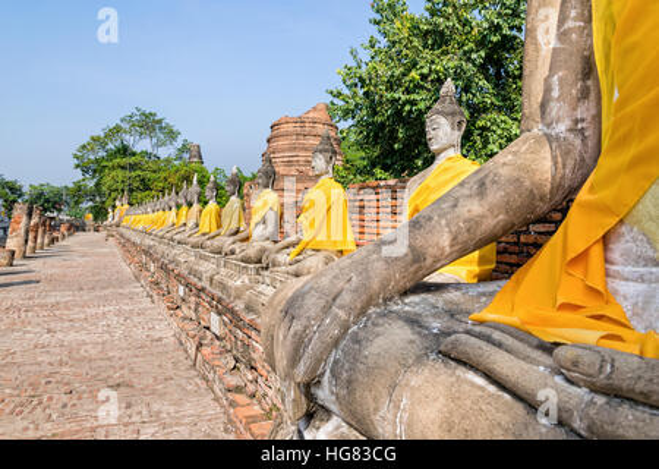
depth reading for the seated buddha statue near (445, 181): 14.9 feet
